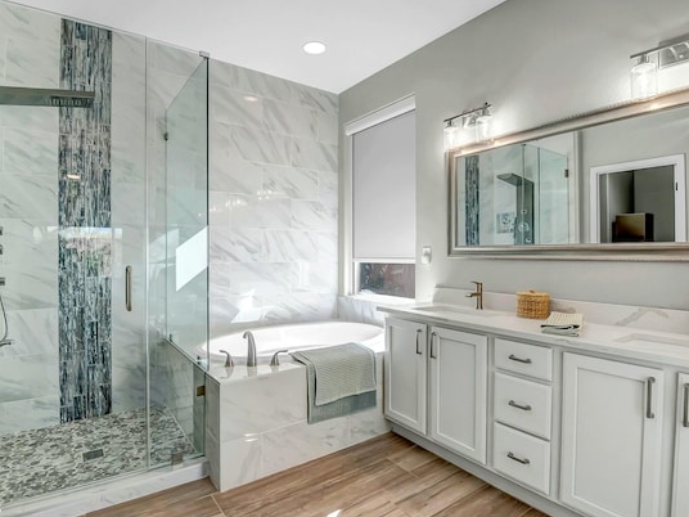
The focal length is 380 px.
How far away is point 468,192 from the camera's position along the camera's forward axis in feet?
8.85

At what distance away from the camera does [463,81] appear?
8.87ft

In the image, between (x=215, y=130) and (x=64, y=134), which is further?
(x=215, y=130)

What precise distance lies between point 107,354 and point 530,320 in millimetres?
2835

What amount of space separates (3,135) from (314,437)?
277cm

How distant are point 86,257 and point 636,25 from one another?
3.50 meters

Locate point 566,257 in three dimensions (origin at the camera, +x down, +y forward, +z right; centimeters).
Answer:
(0, 218, 120)

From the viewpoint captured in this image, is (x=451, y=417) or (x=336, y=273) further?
(x=336, y=273)

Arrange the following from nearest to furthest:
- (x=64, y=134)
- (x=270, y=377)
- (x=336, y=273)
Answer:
(x=270, y=377) < (x=64, y=134) < (x=336, y=273)

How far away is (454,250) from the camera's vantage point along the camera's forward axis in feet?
9.07

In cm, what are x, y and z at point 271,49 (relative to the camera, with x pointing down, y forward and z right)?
(-161, 293, -56)

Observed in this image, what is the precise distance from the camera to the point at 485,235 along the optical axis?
8.54 feet

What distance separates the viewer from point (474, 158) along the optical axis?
105 inches

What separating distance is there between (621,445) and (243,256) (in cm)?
270

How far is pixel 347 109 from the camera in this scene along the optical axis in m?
3.73

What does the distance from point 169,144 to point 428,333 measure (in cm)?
213

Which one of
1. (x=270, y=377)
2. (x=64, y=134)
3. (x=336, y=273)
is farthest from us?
(x=336, y=273)

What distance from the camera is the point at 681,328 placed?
1.81m

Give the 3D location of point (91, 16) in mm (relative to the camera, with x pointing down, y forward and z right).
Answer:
(-1607, 2449, -1678)

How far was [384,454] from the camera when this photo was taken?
240 centimetres

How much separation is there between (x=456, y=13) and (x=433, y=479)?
286 centimetres

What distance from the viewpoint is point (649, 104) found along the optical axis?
6.21ft

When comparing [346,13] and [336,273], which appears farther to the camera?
[336,273]
